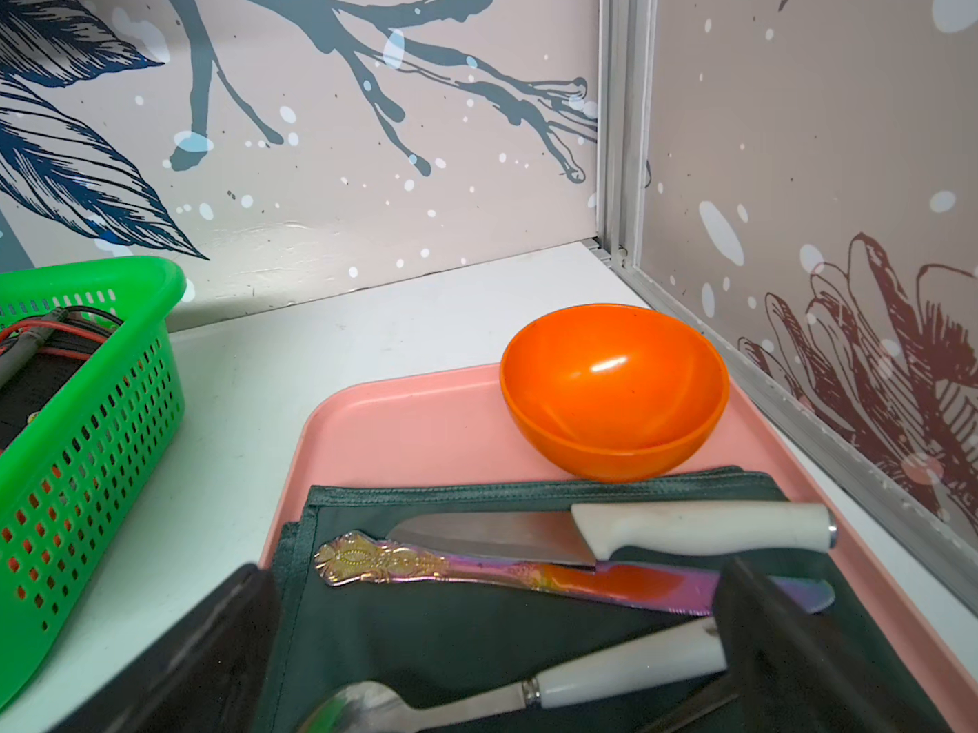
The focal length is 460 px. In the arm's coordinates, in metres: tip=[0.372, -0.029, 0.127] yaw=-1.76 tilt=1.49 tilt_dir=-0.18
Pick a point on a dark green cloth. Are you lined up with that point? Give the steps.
Dark green cloth: at (471, 634)
Spot straight below the gripper: below the image
Offset right in the image ~ -0.017 m
Offset up in the image ~ 0.047 m
Image right, in the arm's axes = (cos(yaw), sin(yaw)) = (cos(-1.76), sin(-1.76)) = (-0.188, -0.982)
Image up, in the arm's axes = (-sin(yaw), cos(yaw)) = (0.982, -0.188)
Move = offset right * image right + offset up * image up = -0.017 * (-0.188, -0.982) + 0.047 * (0.982, -0.188) = (0.049, 0.008) m
Target = tip + move = (0.372, -0.029) + (0.049, 0.008) = (0.421, -0.021) m
Distance to move = sqrt(0.049**2 + 0.008**2) = 0.050 m
Lined up (within 0.02 m)? 0.050 >= 0.02, so no
